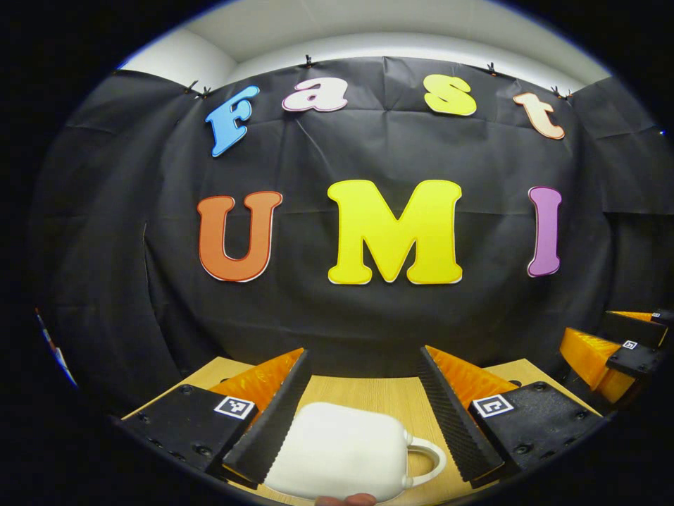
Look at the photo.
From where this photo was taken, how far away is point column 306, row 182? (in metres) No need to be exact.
approx. 0.56 metres
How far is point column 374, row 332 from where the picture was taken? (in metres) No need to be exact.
approx. 0.54 metres
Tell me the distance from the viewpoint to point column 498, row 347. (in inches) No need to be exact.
approx. 19 inches
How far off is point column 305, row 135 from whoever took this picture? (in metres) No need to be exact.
approx. 0.56 metres
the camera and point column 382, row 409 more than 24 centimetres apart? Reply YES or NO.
YES
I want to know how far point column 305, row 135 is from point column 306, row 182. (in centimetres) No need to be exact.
approx. 17 centimetres
